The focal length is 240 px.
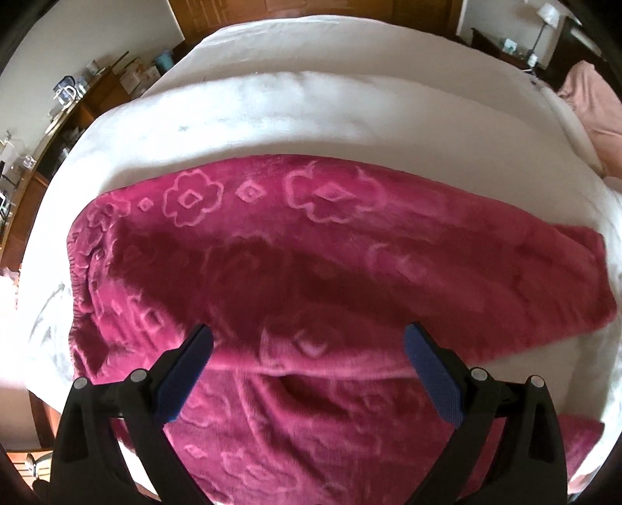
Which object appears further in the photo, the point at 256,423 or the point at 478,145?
the point at 478,145

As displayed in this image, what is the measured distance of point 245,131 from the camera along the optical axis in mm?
277

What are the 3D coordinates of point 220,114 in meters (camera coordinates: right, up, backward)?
(-0.133, 0.214, -0.291)

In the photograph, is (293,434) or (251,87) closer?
(293,434)

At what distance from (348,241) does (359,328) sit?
0.263 feet

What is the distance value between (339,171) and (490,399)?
0.20 metres

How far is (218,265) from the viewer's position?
0.22 meters

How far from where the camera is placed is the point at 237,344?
183mm

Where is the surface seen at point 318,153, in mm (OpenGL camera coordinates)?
(10, 121, -257)

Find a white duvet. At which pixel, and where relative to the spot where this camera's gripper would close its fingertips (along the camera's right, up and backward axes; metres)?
[311, 104], offset (0.002, 0.243, -0.147)

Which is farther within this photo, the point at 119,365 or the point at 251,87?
the point at 251,87

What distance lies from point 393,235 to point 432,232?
4.4cm

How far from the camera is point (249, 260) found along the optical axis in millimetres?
222

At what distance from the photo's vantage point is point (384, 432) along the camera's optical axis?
178mm

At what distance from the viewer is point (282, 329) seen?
187 millimetres

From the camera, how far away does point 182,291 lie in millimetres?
209

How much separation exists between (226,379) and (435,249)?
0.781 ft

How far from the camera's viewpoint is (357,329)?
0.630 ft
